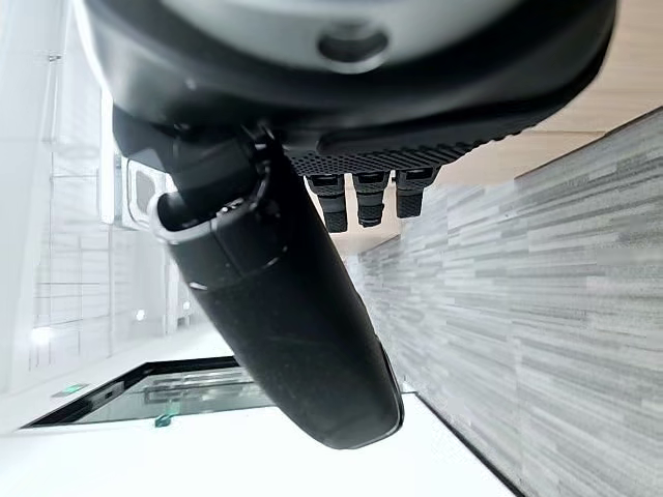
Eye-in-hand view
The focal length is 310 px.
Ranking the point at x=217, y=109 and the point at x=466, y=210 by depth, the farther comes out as the point at x=466, y=210.
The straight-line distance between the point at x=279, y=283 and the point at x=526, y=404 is 1.36 m.
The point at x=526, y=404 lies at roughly 1.11 m from the camera.
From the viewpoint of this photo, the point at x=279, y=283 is 0.07 m away.
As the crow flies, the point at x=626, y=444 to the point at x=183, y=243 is 1.13 m.
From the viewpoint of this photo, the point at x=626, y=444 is 0.76 m away.
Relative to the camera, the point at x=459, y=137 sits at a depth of 0.07 m.
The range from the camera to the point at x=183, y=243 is 0.06 m.
